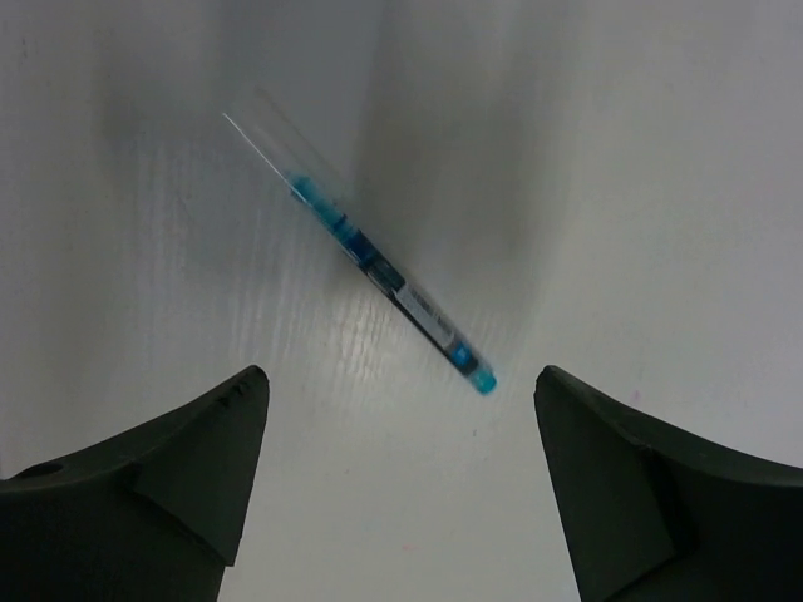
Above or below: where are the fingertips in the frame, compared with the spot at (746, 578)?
above

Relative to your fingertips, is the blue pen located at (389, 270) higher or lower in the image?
higher

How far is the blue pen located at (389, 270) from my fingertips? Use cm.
4.6 cm

